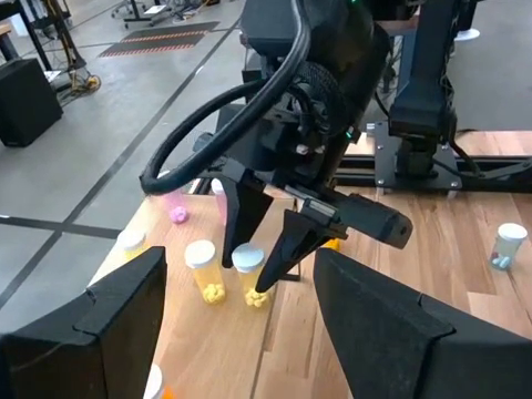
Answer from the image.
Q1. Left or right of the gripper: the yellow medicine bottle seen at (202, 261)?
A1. Left.

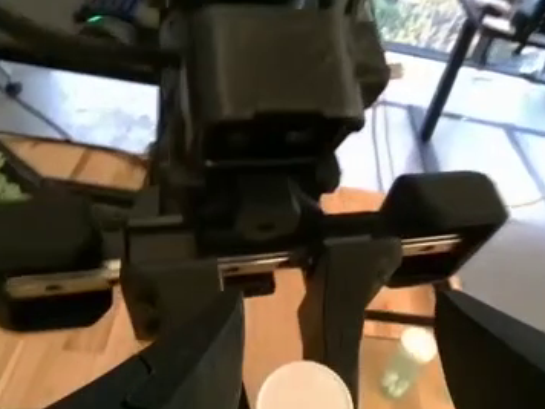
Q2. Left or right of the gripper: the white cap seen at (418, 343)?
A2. Right.

